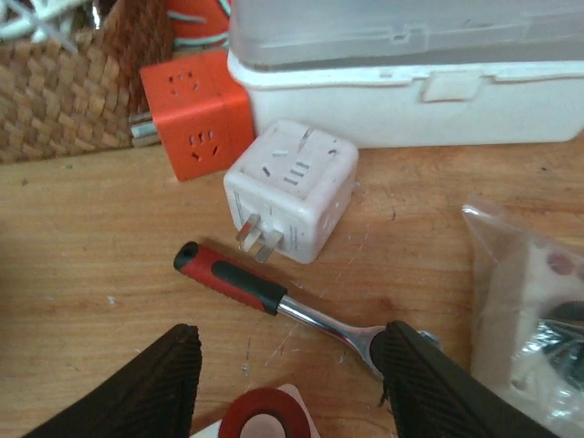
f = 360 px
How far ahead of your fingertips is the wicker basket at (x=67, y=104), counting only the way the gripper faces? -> Roughly 0.158 meters.
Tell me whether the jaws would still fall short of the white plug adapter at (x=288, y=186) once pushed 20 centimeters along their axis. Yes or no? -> No.
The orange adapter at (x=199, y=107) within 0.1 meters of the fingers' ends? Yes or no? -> No.
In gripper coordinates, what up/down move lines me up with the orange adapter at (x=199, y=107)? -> 0.036 meters up.
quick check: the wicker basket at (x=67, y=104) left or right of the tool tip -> Left.
